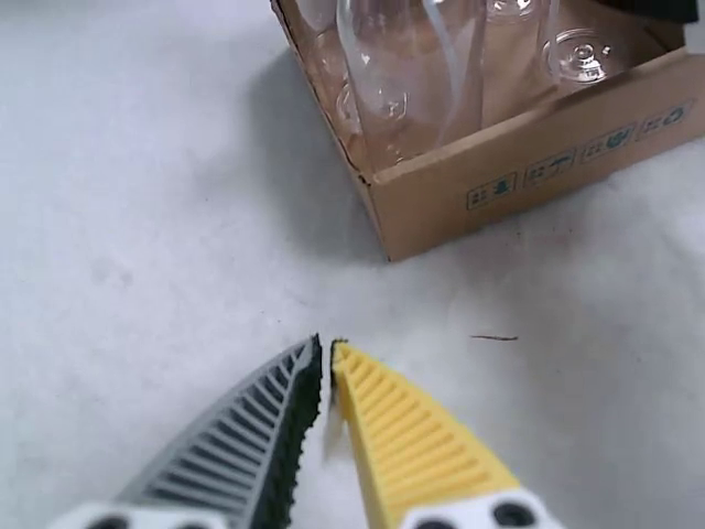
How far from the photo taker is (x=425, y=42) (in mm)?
251

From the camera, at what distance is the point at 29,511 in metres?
0.173

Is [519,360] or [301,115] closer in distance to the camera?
[519,360]

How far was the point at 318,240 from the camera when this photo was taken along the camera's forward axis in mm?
209

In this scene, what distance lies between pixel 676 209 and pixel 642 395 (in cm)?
7.4

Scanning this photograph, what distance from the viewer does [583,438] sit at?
6.02 inches

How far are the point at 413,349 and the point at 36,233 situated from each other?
0.192 metres

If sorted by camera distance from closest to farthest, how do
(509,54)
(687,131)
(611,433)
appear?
1. (611,433)
2. (687,131)
3. (509,54)

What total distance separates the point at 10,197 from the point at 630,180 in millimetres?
293

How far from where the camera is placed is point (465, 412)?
0.163 meters

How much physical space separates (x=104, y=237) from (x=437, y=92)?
0.556ft

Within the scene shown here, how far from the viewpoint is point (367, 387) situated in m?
0.113

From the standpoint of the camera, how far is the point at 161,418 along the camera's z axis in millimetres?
181

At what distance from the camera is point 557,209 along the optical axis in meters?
0.195

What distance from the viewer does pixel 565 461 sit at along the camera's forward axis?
15.1cm

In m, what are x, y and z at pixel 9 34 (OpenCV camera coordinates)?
(-0.239, -0.160, 0.342)

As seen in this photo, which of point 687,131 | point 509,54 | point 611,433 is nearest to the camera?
point 611,433

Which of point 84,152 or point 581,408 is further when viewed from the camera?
point 84,152

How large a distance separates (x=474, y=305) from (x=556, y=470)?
0.193 ft

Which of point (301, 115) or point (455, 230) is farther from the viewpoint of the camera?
point (301, 115)

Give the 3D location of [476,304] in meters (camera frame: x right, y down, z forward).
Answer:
(0.045, 0.014, 0.182)

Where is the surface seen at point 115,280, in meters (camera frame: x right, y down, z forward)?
(-0.104, 0.007, 0.218)
